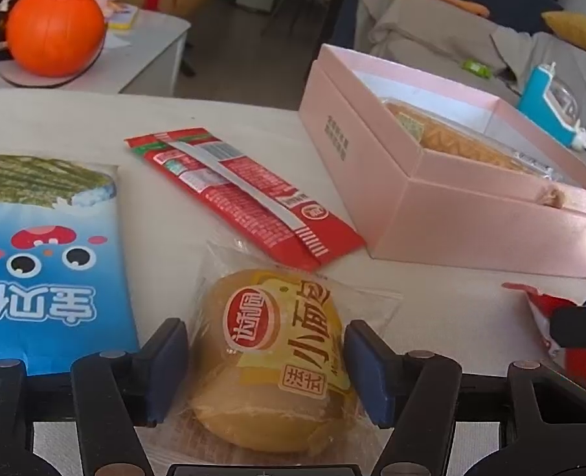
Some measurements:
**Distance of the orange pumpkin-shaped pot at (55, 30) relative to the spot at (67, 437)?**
~23.9 inches

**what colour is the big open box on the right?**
the box is light pink.

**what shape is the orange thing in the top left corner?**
it's round, like a slightly squashed ball.

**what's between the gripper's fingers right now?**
a wrapped bread bun

